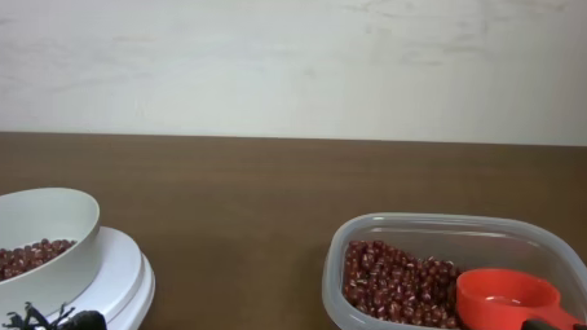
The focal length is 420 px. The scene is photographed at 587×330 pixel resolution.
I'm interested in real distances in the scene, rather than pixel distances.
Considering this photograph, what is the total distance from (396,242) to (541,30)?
1.262 feet

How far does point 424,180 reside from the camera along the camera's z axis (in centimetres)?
50.3

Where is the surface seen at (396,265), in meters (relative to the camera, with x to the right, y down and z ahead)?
(0.073, 0.071, 0.290)

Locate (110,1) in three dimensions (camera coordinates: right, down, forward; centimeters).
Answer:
(-25.3, -22.6, 60.4)

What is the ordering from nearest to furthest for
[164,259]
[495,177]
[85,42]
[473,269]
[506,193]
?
[473,269] < [164,259] < [506,193] < [495,177] < [85,42]

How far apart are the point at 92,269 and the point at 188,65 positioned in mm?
385

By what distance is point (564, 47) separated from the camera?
0.518 meters

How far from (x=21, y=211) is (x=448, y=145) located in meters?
0.507

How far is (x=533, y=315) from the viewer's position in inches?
8.73

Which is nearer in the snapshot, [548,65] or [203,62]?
[548,65]

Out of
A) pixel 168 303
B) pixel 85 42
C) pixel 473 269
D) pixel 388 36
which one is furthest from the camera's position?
pixel 85 42

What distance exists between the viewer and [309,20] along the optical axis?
0.564 metres

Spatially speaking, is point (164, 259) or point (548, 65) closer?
point (164, 259)

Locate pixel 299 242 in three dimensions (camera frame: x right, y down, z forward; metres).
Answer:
(0.006, 0.076, 0.406)

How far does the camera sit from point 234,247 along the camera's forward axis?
0.403 meters

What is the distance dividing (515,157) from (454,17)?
0.662 feet

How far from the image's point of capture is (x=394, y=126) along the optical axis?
1.990 ft

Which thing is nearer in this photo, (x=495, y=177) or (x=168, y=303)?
(x=168, y=303)

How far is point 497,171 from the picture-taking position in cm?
51.5

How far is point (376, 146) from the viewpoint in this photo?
0.594 metres

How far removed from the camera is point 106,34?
62.6 cm

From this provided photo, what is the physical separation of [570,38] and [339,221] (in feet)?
1.245

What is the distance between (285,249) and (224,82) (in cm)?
31.6
